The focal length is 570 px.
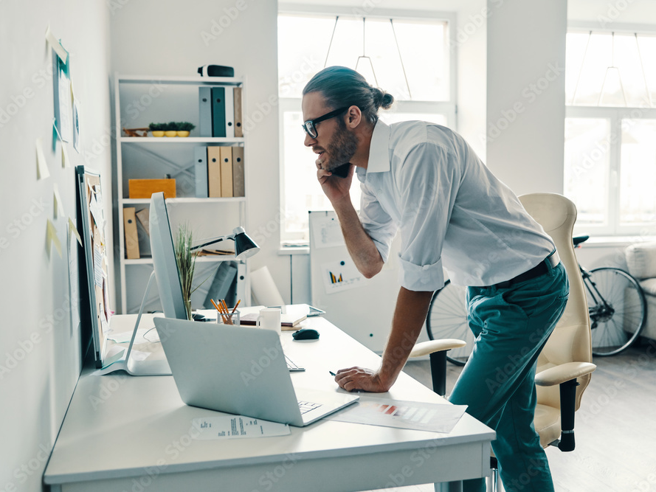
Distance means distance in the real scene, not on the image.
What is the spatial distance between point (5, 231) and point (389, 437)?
0.68 metres

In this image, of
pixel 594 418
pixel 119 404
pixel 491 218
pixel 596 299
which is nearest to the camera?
pixel 119 404

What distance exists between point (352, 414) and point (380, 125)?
75 cm

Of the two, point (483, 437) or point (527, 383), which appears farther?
point (527, 383)

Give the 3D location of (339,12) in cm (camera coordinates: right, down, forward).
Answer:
(8, -174, 424)

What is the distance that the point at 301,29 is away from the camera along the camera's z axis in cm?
422

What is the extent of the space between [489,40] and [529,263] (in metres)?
3.12

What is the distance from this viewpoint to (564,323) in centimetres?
186

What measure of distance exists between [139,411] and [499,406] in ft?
2.87

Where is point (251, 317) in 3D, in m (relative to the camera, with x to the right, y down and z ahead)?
(-0.27, 0.25, 1.99)

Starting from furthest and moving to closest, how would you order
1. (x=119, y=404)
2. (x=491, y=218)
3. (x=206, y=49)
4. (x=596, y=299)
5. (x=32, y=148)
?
(x=596, y=299), (x=206, y=49), (x=491, y=218), (x=119, y=404), (x=32, y=148)

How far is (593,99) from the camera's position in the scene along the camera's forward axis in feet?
15.9

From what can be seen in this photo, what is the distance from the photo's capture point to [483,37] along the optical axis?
4105 millimetres

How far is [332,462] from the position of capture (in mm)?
962

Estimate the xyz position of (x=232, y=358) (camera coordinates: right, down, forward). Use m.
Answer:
(-0.17, 0.20, 1.02)

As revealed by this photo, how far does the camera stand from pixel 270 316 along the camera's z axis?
1.81 m

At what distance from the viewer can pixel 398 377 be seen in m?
1.38

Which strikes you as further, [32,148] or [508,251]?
[508,251]

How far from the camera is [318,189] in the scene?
4285 millimetres

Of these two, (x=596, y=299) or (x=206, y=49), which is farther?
(x=596, y=299)

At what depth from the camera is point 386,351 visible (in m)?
1.25

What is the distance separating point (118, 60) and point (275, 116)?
1.05 meters

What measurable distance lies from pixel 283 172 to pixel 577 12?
2.72 m
